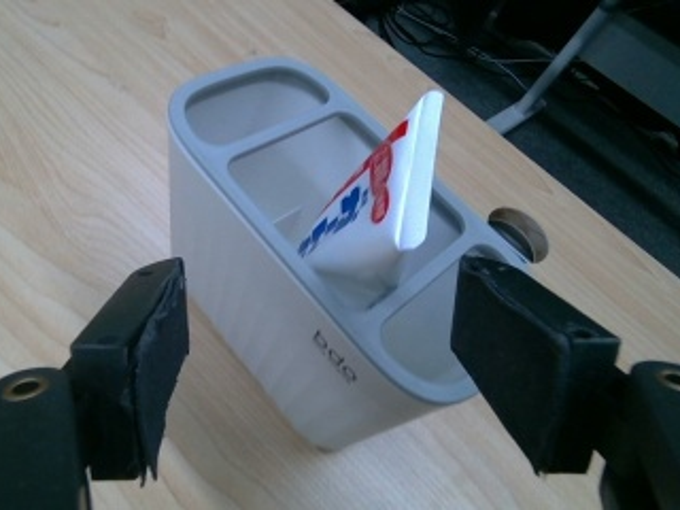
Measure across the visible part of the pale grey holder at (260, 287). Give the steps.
Physical span ≈ 13.9 cm
Edges: (171, 105), (464, 398)
Apparent span = √((464 − 171)² + (398 − 105)²) = 414 px
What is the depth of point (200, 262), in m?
0.212
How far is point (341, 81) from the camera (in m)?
0.392
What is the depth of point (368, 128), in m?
0.196
